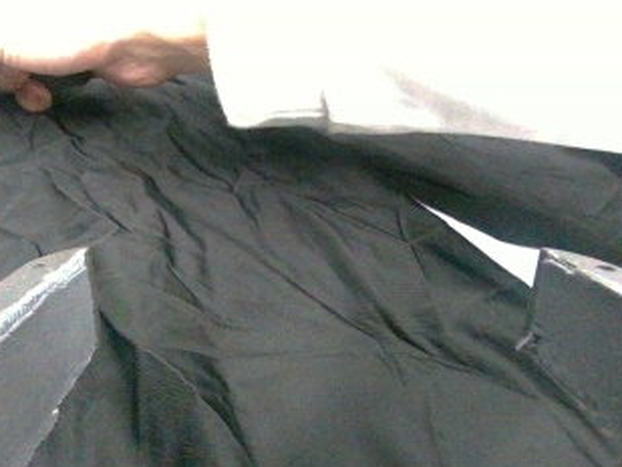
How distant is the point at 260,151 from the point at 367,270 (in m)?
0.096

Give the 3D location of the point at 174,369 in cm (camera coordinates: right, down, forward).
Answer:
(-4.7, 4.6, 14.5)

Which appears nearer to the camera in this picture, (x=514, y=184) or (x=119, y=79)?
(x=119, y=79)

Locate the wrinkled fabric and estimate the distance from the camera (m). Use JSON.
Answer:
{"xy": [266, 292], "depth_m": 0.180}

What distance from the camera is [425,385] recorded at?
6.33 inches

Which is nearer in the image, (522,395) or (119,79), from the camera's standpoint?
(522,395)

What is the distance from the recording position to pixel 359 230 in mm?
213

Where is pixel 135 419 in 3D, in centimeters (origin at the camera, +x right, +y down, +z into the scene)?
(-5.4, 5.8, 13.0)

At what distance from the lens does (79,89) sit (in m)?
0.254

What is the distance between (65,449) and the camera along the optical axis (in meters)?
0.120

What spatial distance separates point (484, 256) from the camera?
0.695ft

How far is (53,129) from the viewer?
22.5cm

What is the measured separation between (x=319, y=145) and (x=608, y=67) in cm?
13.6

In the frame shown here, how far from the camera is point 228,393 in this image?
0.478 feet

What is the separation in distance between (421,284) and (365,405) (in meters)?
0.062

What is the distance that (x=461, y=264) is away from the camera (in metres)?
0.205

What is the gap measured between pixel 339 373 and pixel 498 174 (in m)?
0.184

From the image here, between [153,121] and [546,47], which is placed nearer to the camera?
[546,47]
